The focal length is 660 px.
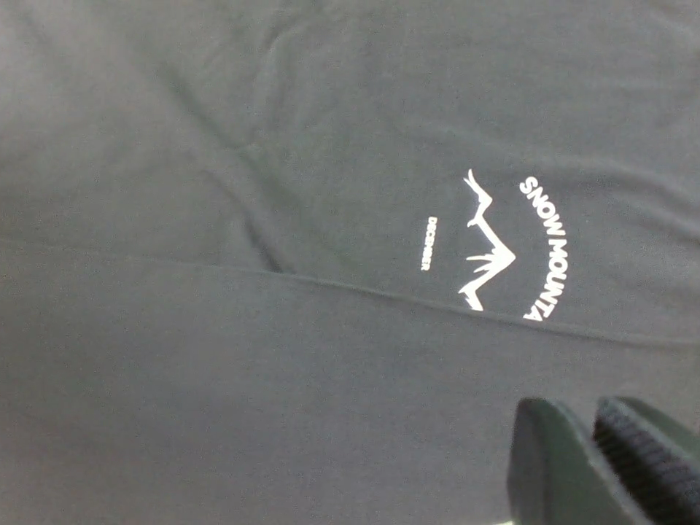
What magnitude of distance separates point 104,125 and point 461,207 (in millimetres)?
203

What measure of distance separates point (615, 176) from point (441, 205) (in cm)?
9.5

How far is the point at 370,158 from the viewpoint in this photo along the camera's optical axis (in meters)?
0.365

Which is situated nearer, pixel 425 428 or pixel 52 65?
pixel 425 428

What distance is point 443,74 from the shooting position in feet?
1.245

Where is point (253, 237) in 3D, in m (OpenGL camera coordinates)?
(-0.052, 0.013, -0.352)

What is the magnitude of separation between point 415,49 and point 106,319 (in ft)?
0.746

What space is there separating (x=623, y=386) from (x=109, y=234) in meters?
0.277

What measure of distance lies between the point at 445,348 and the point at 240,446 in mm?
113

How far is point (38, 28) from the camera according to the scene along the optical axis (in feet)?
1.262

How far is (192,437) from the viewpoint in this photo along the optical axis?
327mm

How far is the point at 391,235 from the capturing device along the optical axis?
35.3 cm

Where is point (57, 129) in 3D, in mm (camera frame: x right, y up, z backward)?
(-163, 74, -369)

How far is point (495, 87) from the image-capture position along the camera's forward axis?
37.7 cm

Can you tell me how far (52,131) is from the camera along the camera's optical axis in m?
0.368

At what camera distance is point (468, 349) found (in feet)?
1.105

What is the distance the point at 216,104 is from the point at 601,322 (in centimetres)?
23.8

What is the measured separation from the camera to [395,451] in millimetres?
324

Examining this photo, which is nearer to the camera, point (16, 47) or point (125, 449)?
point (125, 449)

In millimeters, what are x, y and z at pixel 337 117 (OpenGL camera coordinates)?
(-7, 81, -371)
